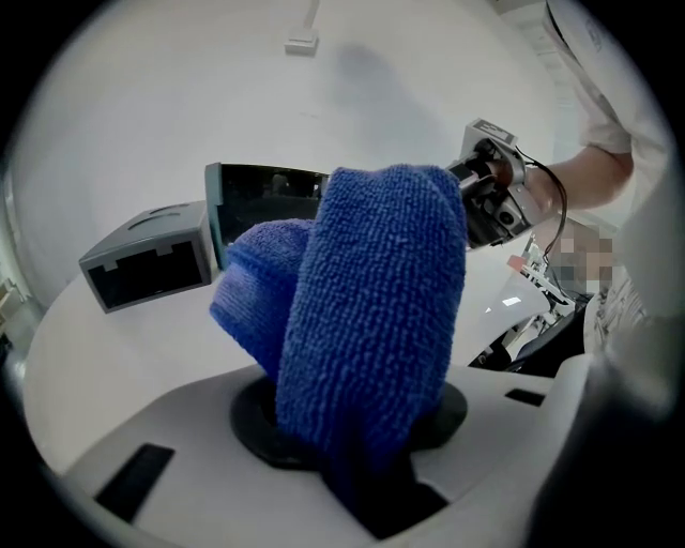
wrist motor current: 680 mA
Q: Which is nearer to us in this shot, the spot at (x=246, y=381) or the spot at (x=203, y=258)?
A: The spot at (x=246, y=381), it seems.
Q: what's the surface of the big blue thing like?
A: it's bumpy and fuzzy, with lots of little raised loops.
Q: How far does the cloth at (x=365, y=321) lie from the point of view of this shot?
A: 4.8 centimeters, roughly.
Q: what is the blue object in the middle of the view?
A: a cloth or towel
Q: Of the spot at (x=298, y=309) and the spot at (x=297, y=229), which is a longer way from the camera?
A: The spot at (x=297, y=229) lies farther out.
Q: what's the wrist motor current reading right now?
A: the wrist motor current is 680 mA.
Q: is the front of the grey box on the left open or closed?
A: open
Q: If you stretched a string from the spot at (x=246, y=381) straight to the cloth at (x=365, y=321), how long would it be?
A: Approximately 6.7 centimeters.
